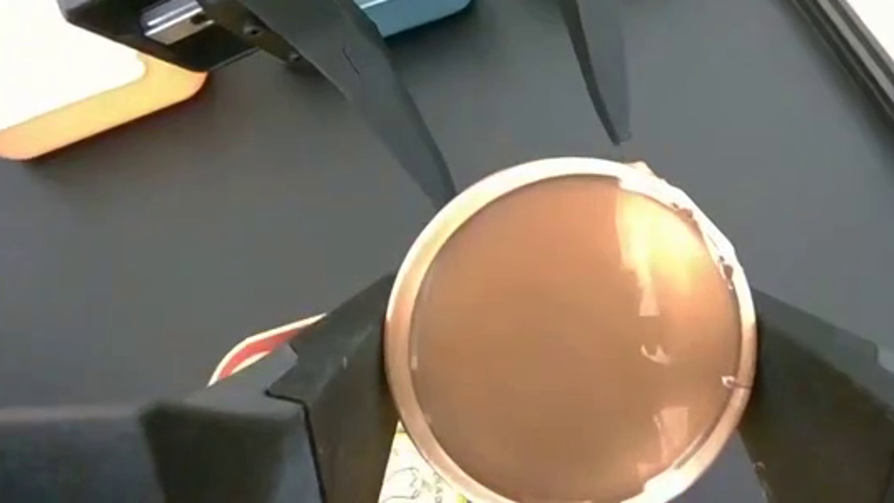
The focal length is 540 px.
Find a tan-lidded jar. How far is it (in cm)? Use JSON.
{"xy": [570, 345], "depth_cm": 8.2}
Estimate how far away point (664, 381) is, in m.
0.082
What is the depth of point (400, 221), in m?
0.391
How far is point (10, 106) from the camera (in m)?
0.453
